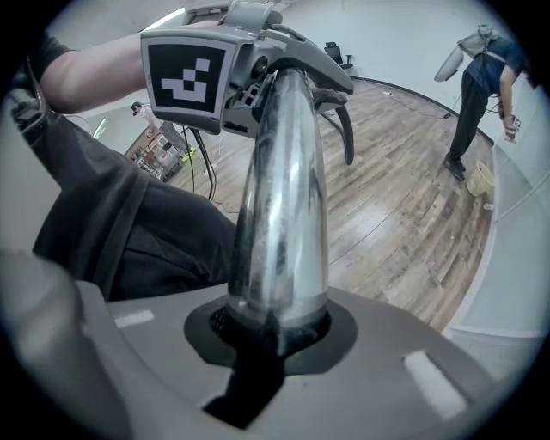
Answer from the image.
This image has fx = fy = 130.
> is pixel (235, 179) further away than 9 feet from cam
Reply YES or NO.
NO
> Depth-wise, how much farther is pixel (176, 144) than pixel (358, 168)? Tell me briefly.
Depth difference is 4.3 feet.
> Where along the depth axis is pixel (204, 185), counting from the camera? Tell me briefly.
About 5.2 feet from the camera.
